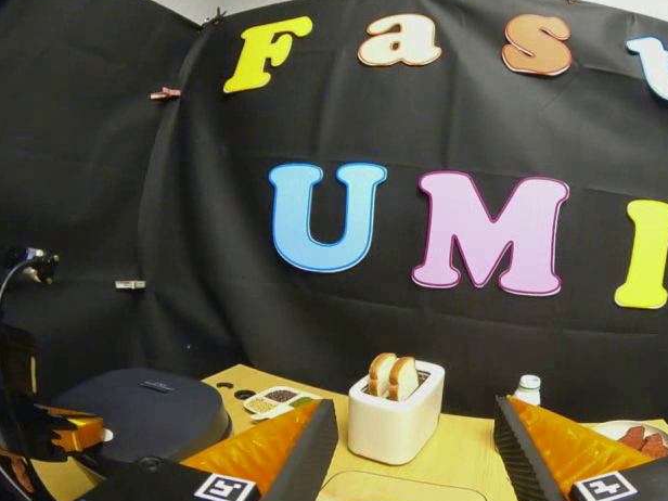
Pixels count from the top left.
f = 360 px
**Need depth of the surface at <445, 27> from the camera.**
79.8 centimeters

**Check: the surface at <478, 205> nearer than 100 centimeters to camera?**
yes

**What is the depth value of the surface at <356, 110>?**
88.5 centimeters

